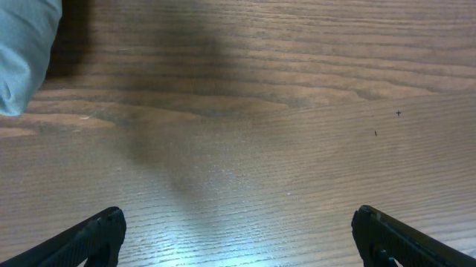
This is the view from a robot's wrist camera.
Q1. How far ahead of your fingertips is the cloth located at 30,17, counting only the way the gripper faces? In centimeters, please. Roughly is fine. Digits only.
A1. 8

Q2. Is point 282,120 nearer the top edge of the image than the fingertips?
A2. yes

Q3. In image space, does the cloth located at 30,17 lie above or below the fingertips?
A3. above

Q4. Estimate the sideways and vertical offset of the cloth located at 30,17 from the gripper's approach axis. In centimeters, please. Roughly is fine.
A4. 12 to the left and 7 up

